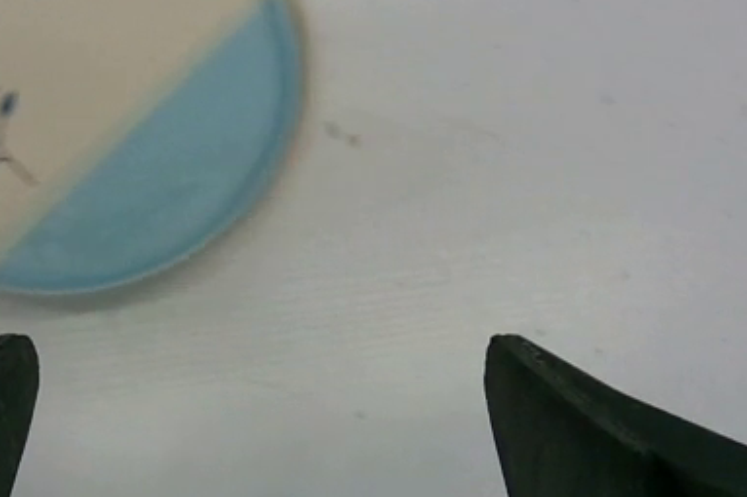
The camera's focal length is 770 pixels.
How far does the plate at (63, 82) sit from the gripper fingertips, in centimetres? Looks like 26.2 cm.
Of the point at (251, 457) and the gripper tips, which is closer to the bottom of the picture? The point at (251, 457) is nearer the bottom of the picture than the gripper tips.
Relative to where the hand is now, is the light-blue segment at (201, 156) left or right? Left, as far as I can tell.
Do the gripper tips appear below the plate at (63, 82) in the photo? Yes.
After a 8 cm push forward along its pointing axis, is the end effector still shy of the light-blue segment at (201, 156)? Yes.
